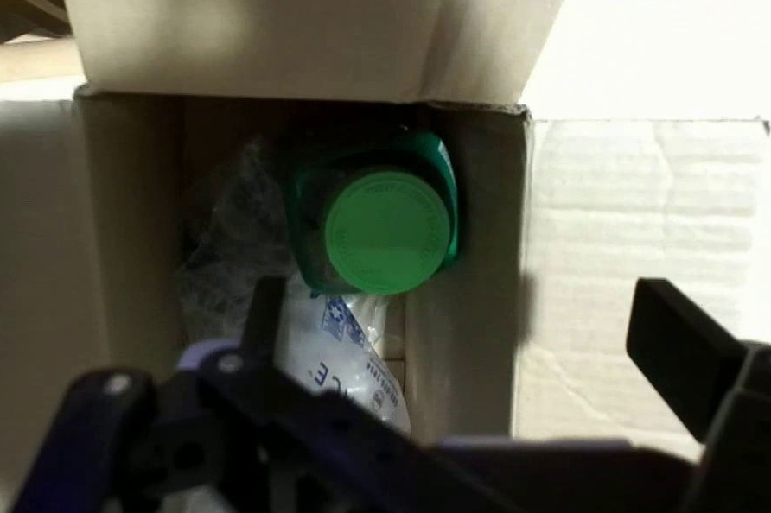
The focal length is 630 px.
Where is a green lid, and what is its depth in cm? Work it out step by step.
Pixel: (385, 231)
Endpoints: (324, 232), (449, 232)
Size in pixels = 449 - 324 = 125 px
Actual size ≈ 5.4 cm
Depth = focal length * actual size / size in pixels = 630 * 5.4 / 125 = 27.2 cm
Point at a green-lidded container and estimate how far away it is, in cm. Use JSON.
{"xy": [370, 190], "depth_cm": 26.6}
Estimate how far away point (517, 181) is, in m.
0.248
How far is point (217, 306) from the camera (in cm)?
41.1
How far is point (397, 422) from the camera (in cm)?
45.0
